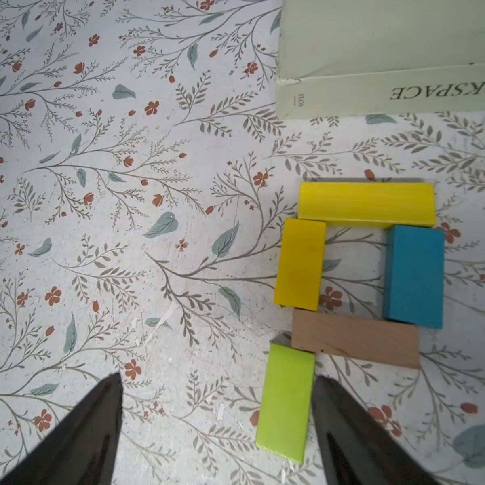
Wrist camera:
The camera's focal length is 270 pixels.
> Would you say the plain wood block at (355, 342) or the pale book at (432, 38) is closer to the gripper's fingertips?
the plain wood block
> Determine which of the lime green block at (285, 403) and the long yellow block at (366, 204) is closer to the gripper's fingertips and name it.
the lime green block
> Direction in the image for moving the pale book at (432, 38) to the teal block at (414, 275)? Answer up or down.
down
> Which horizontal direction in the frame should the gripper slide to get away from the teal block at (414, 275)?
left
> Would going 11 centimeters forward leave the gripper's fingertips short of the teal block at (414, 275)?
no
